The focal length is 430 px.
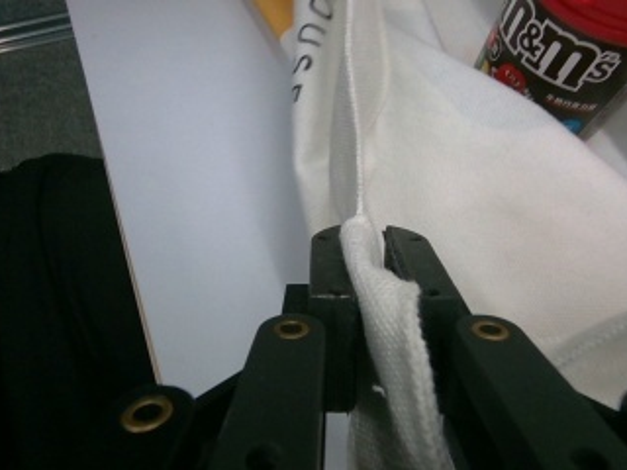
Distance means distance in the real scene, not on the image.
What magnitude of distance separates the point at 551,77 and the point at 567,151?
0.04 m

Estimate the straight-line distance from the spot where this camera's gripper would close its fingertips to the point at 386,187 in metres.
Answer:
0.04

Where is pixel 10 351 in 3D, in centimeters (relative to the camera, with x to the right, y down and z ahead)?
(-16.0, 6.2, 23.0)

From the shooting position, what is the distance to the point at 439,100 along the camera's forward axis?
0.15 meters

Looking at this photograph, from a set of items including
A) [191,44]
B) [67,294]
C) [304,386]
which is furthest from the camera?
[67,294]

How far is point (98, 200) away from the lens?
269mm

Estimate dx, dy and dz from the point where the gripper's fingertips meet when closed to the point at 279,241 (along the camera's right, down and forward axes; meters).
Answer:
(-0.026, -0.004, 0.054)

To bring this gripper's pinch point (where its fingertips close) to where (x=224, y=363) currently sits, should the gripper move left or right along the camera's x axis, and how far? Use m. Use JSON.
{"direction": "left", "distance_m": 0.044}

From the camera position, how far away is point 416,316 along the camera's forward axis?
2.92 inches

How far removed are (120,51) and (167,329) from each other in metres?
0.14

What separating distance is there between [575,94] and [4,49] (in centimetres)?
127.3

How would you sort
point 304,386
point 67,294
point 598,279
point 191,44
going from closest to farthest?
1. point 304,386
2. point 598,279
3. point 191,44
4. point 67,294

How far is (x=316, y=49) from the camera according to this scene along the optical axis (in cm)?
15.1

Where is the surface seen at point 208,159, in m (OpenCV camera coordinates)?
(-0.044, -0.032, 0.180)

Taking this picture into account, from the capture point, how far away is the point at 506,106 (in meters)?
0.14

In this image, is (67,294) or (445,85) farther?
(67,294)

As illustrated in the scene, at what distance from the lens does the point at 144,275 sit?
0.16m

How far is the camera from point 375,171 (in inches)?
5.72

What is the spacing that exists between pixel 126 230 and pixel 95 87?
0.248 ft

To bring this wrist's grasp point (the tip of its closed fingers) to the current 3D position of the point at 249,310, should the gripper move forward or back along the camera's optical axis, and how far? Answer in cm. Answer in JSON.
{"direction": "forward", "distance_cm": 4.2}

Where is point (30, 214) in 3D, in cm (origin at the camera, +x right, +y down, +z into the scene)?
(-17.2, -1.3, 26.5)

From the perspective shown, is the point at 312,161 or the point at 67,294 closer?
the point at 312,161

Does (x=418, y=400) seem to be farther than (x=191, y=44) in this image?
No

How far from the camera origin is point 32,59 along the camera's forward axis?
1029 millimetres

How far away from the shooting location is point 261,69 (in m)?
0.20

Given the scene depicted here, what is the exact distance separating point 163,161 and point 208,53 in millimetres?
63

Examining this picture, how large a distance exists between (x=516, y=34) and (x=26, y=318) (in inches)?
10.87
